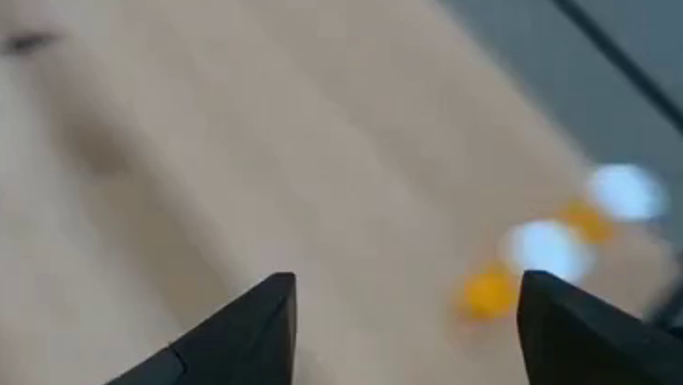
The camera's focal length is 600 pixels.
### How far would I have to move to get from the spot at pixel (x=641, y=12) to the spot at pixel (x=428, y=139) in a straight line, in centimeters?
about 205.6 cm

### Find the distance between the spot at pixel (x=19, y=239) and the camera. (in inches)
about 15.0 in

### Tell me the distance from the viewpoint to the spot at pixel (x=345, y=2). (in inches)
about 13.3 in

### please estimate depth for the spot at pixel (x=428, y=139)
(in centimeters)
about 30.5 cm

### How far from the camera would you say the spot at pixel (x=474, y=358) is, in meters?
about 0.253 m

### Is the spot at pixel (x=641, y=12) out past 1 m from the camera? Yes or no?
yes

